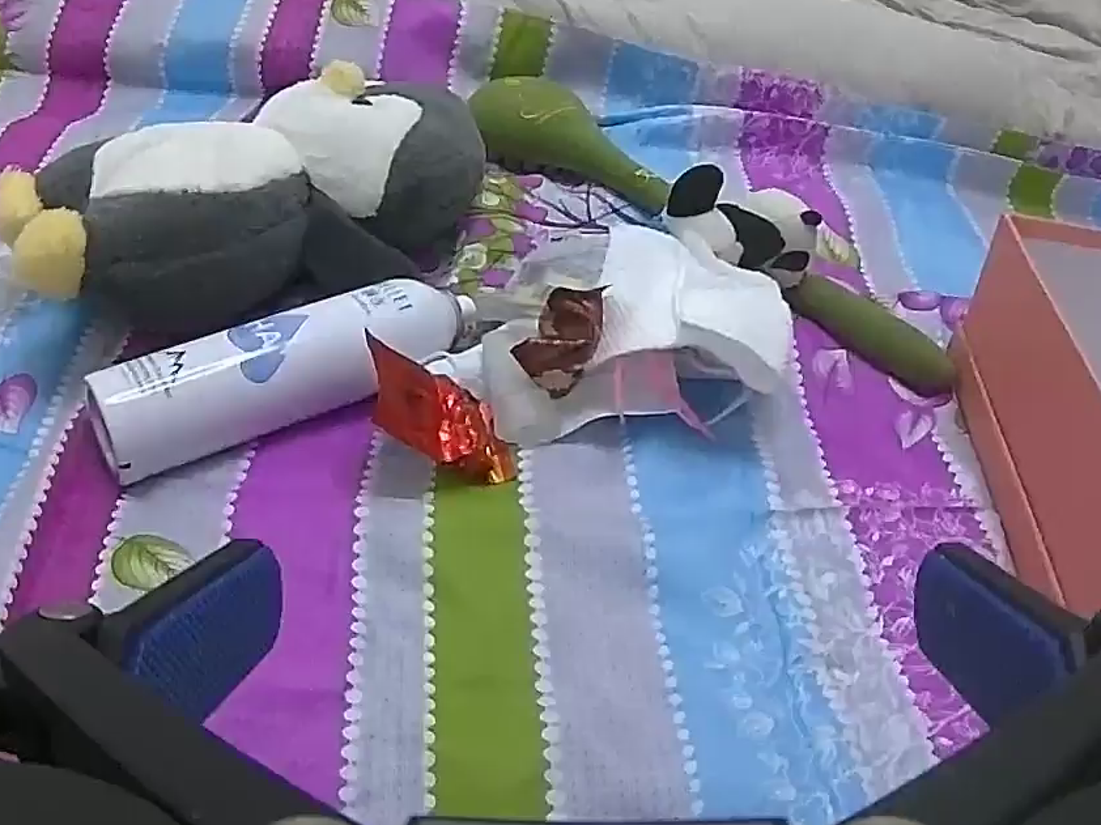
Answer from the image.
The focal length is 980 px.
Q: Give your best guess for how wide the white spray can at <185, 403> is. Answer in mm. Tell me briefly.
A: Looks like 57mm.
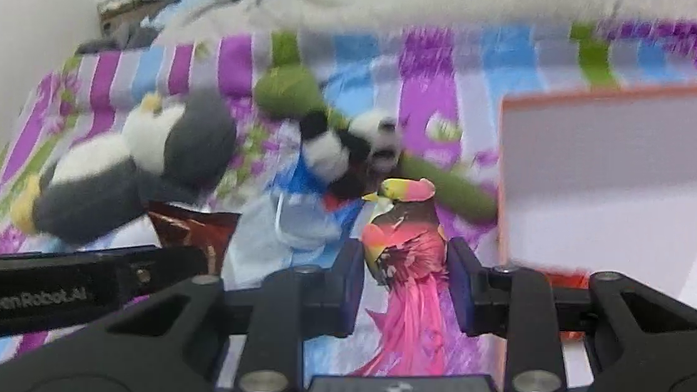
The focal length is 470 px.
Q: Give your best guess for how wide the small plush panda at <357, 156> is. Answer in mm. Tell me briefly.
A: Looks like 101mm.
